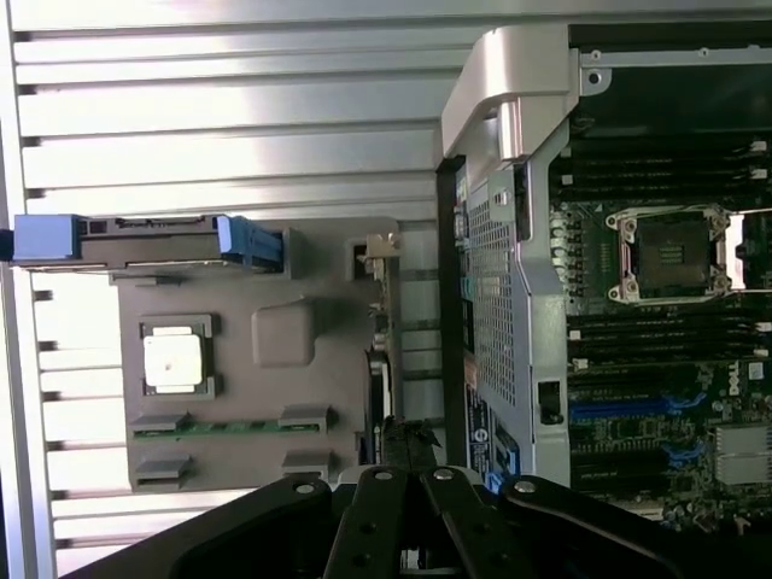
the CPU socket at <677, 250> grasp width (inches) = 3.4
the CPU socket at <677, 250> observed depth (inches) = 14.2
